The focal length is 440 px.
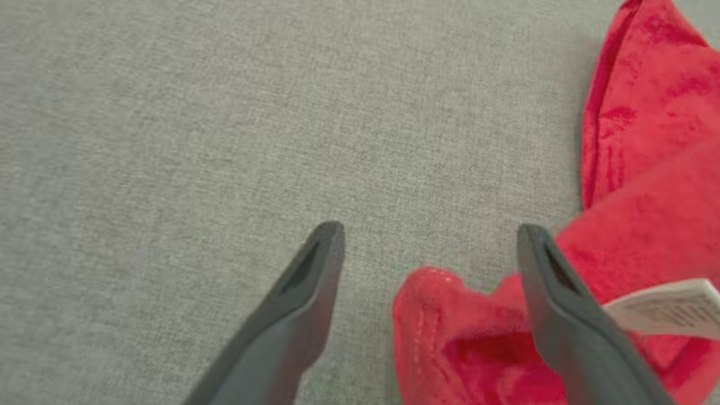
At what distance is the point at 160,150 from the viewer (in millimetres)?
169

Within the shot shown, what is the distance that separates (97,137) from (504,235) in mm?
156

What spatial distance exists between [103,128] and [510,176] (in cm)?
15.9

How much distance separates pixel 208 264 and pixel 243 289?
15 millimetres

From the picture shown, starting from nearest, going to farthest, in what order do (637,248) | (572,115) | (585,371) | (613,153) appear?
(585,371) → (637,248) → (613,153) → (572,115)

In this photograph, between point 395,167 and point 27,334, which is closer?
point 27,334

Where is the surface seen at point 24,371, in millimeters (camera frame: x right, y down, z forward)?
(-95, 48, 131)

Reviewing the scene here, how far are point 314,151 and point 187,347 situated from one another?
8.2cm

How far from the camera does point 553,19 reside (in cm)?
25.0

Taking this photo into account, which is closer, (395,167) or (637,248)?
(637,248)

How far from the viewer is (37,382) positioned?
130 mm

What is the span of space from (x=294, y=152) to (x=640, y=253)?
0.13m

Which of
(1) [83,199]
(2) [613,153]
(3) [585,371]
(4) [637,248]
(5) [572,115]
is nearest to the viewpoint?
(3) [585,371]

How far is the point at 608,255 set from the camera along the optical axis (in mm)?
135

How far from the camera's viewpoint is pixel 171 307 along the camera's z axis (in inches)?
5.58

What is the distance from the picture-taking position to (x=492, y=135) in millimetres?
188

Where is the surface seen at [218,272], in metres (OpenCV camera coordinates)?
(-0.046, 0.023, 0.148)

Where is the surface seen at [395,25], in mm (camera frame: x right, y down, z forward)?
(19, -92, 225)

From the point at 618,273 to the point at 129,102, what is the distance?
7.52 inches

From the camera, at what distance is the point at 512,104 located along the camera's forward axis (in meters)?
0.20

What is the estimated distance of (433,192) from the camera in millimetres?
169

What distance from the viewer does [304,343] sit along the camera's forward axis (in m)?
0.08

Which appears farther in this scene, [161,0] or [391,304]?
[161,0]
